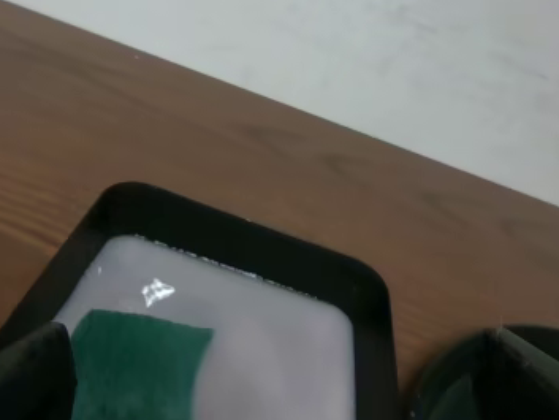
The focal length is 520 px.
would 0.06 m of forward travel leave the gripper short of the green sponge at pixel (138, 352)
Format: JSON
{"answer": true}
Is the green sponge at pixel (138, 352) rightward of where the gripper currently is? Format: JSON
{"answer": false}
